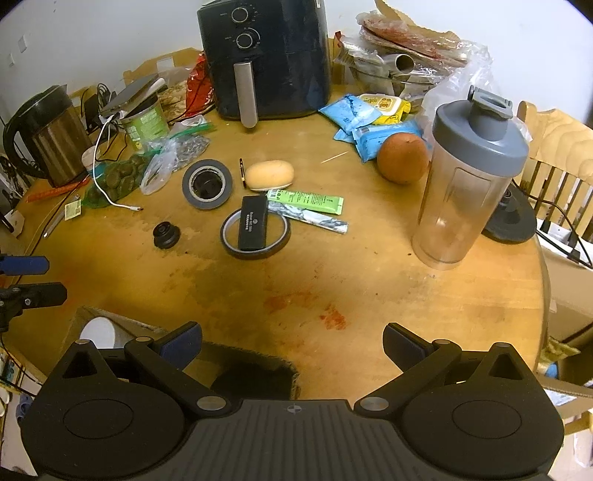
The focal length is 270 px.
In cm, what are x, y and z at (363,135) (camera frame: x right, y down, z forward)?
(11.6, -20.5, 42.6)

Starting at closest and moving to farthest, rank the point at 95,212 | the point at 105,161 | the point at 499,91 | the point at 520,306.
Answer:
the point at 520,306 < the point at 499,91 < the point at 95,212 < the point at 105,161

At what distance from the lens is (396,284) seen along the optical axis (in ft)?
0.964

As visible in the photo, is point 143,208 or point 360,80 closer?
point 143,208

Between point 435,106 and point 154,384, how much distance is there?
44.7 centimetres

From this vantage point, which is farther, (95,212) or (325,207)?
(95,212)

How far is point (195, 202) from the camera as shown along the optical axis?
36.9 cm

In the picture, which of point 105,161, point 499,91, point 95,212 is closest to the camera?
point 499,91

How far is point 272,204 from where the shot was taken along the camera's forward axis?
356 mm

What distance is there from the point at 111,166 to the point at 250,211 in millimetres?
329

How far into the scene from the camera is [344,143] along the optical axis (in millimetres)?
466

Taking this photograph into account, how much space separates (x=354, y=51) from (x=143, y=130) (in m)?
0.461

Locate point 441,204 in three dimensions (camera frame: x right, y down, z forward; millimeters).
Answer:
(141, -52, 236)

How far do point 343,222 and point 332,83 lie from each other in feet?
1.819

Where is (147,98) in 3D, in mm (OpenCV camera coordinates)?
(-310, -341, 462)

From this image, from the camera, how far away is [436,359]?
78mm

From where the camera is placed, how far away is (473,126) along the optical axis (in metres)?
0.161

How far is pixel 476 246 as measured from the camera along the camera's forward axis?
31.1 cm

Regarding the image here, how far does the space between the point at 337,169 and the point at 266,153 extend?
0.440 ft

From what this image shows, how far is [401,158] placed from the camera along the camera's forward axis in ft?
1.150

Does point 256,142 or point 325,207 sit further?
point 256,142

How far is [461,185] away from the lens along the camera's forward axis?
202mm

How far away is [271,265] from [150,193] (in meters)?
0.277
